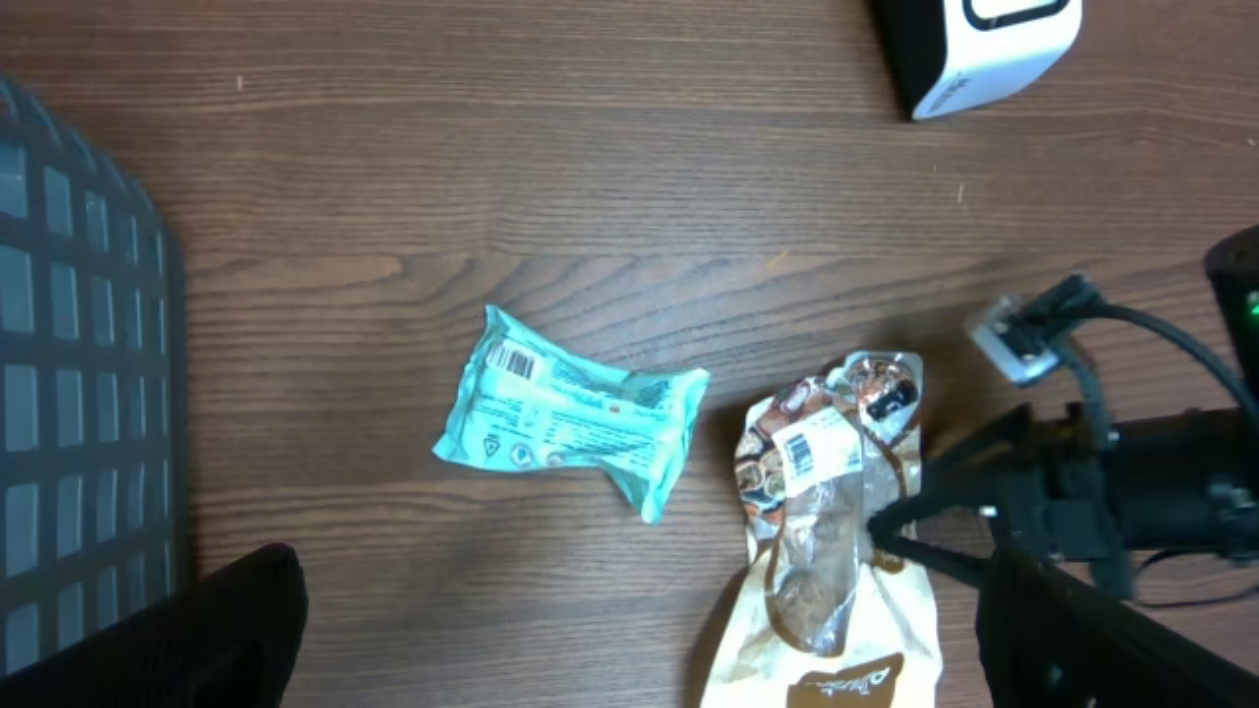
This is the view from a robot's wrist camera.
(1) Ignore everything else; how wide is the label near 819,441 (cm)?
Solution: I'd say 4.5 cm.
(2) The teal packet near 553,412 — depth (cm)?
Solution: 32.7 cm.
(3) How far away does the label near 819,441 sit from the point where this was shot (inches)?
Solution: Roughly 13.3 in from the viewpoint.
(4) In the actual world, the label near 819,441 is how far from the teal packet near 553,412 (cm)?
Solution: Roughly 14.1 cm.
